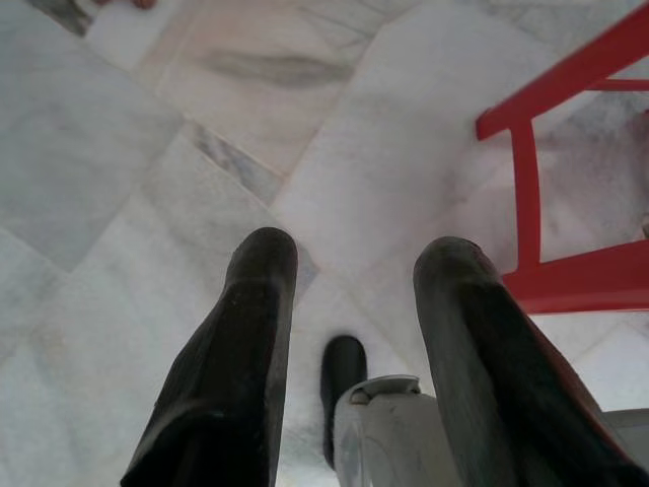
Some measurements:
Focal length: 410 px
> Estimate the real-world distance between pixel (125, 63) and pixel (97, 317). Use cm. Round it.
41 centimetres
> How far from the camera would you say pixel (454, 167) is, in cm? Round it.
67 centimetres
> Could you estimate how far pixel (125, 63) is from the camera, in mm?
675 millimetres
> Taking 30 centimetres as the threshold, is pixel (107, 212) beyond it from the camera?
Yep
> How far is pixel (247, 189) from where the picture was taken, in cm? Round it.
66 centimetres
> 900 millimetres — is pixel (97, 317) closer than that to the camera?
Yep
